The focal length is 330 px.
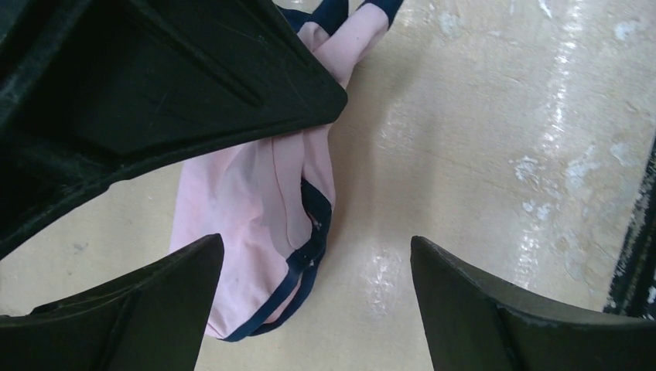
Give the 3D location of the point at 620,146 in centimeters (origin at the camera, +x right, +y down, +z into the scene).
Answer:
(14.4, -2.0, 16.5)

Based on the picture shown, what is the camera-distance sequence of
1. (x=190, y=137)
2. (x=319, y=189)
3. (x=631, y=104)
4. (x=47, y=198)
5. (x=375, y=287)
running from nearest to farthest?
(x=47, y=198) → (x=190, y=137) → (x=319, y=189) → (x=631, y=104) → (x=375, y=287)

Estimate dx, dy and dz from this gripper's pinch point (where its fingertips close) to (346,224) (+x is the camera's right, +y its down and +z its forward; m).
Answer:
(0.016, -0.001, 0.062)

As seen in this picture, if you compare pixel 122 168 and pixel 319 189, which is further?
pixel 319 189

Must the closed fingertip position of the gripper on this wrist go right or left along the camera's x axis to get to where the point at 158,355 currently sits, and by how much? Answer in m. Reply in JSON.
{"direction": "left", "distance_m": 0.041}

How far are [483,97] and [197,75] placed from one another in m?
0.15

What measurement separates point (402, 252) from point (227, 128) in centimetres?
14.1

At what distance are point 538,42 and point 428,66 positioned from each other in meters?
0.05

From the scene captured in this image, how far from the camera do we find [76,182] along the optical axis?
7.2 centimetres

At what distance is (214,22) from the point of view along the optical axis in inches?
3.33

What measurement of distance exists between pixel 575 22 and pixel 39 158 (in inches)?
8.49

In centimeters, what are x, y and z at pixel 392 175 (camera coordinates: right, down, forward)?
(3.6, -0.7, 19.7)

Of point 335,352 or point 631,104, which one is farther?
point 335,352

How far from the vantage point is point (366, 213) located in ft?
0.67

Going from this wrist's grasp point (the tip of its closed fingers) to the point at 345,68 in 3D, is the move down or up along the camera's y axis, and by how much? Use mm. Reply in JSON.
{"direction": "up", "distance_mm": 66}

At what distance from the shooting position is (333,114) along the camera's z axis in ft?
0.40

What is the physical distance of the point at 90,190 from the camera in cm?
7.4

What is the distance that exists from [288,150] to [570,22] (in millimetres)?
154

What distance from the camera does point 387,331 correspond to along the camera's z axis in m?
0.21

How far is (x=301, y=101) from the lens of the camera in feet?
0.36

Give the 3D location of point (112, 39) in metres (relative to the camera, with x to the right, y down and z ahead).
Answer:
(-0.048, -0.032, 0.072)

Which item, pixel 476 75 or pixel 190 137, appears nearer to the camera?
pixel 190 137

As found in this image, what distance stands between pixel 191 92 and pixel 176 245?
0.576 ft

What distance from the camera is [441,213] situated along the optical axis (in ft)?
0.63

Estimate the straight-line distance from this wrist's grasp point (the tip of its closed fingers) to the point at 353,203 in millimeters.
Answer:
63

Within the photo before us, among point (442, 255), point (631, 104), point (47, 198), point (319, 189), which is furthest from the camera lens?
point (631, 104)

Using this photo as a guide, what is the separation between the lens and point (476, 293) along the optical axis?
0.272ft
